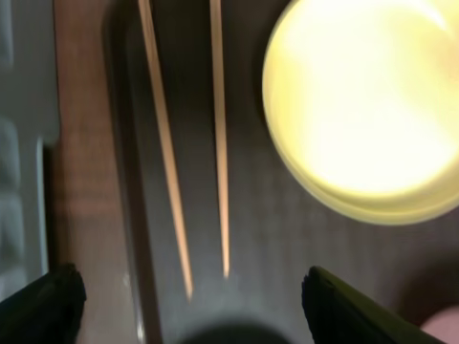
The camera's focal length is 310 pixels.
Prompt: How big is the sideways gap from the hand to the black tray near <418, 266>, and which way?
Response: Roughly 17.5 cm right.

Prompt: Going 26 cm along the direction the fingers point: short of the black tray near <418, 266> still? True or false?
Response: False

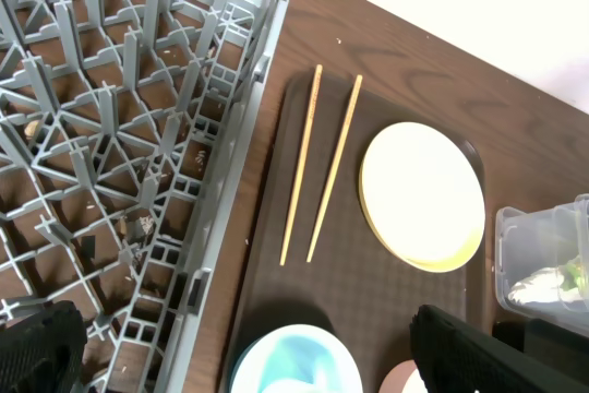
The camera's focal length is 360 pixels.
Prompt: How big is the sideways gap from the hand to the yellow plate near <422, 200>, and which way?
Response: Roughly 21.9 cm right.

Prompt: Going 43 cm along the direction the fingers point: short of the yellow plate near <422, 200> still? True or false?
Response: False

